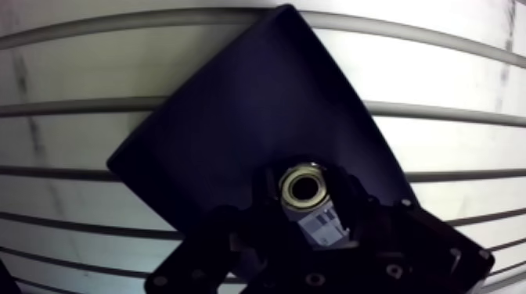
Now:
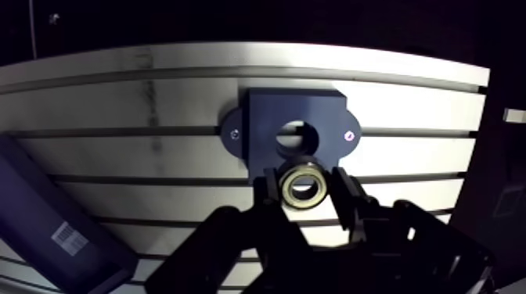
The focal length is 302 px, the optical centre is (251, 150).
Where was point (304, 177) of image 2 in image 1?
moved
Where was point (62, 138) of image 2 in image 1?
[402, 40]
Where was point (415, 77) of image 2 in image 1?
out of view
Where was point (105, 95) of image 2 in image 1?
out of view
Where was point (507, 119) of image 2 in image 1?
out of view
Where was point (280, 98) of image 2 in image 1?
out of view
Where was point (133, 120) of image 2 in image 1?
[494, 37]
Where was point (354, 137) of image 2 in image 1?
out of view
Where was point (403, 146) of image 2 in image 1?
out of view
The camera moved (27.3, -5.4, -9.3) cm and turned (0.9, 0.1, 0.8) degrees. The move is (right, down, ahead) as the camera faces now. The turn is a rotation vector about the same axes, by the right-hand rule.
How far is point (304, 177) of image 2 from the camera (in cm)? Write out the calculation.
Same point in image 1: it moved, so can't triangulate
Depth by eye ≈ 17.4 cm
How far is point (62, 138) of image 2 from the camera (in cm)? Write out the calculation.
Same point in image 1: (402, 40)
Lens distortion: too large to triangulate
Depth by eye ≈ 25.0 cm
